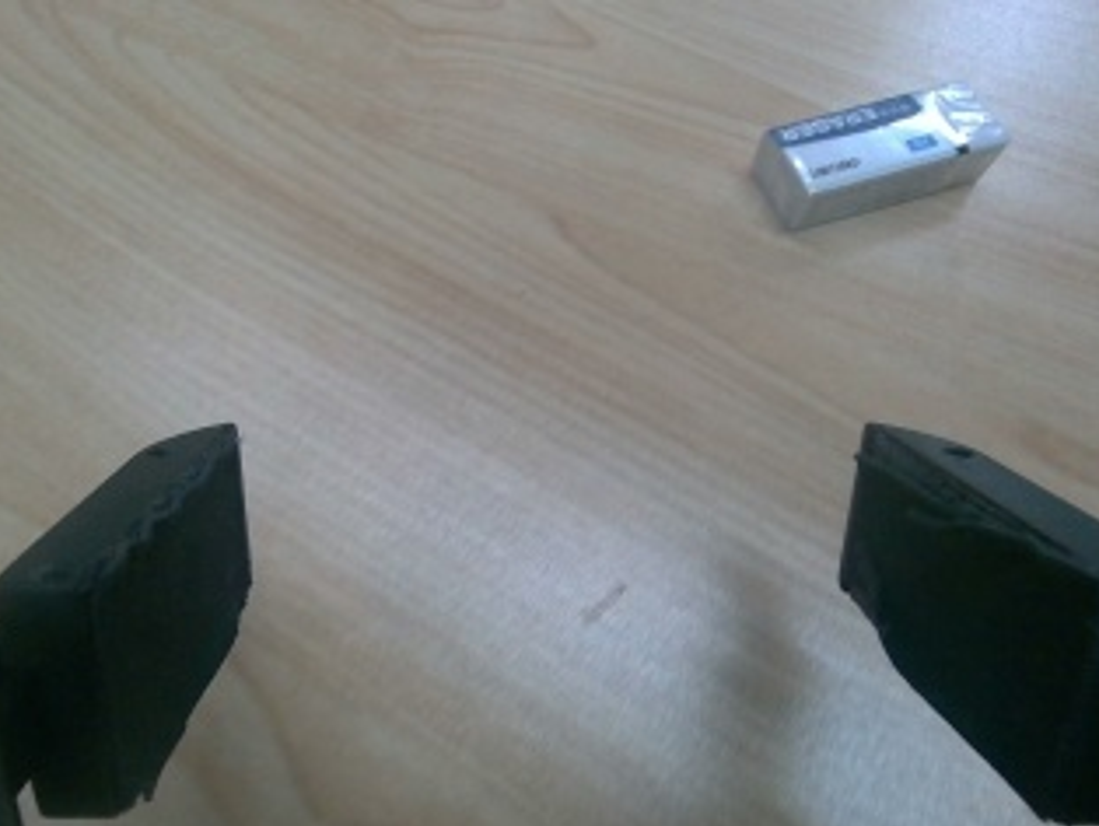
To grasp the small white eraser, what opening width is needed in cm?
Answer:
2.0 centimetres
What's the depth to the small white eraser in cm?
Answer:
14.3 centimetres
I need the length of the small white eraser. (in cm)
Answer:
4.5 centimetres
